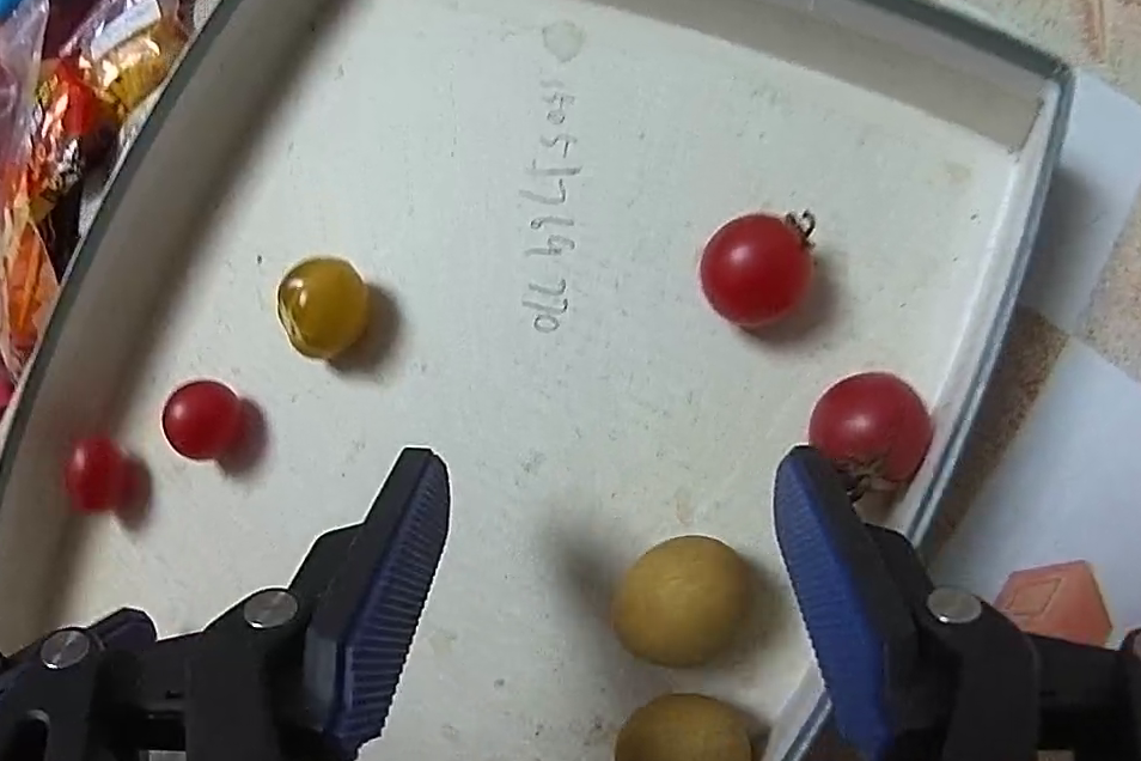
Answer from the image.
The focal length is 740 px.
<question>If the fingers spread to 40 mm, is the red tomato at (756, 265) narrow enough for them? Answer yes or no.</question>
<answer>Yes.</answer>
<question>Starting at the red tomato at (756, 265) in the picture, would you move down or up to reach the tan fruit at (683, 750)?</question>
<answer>down</answer>
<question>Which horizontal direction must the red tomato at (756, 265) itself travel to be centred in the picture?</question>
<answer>left</answer>
